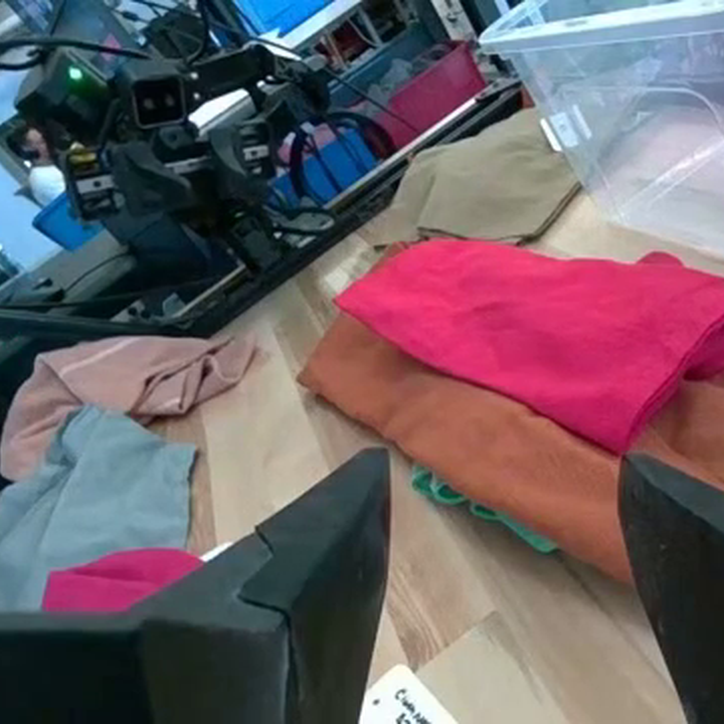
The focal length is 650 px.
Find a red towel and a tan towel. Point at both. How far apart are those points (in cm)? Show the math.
Red towel: pixel (582, 334), depth ≈ 30.4 cm
Tan towel: pixel (139, 375), depth ≈ 66.0 cm
Difference across the image ≈ 37.5 cm
Depth difference = 66.0 − 30.4 = 35.6 cm
Distance = √(difference across the image² + depth difference²) = √(37.5² + 35.6²) = 51.7 cm
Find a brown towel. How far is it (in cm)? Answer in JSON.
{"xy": [497, 449], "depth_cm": 28.0}
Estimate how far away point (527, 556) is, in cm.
28.4
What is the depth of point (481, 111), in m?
0.783
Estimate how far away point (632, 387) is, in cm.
27.0
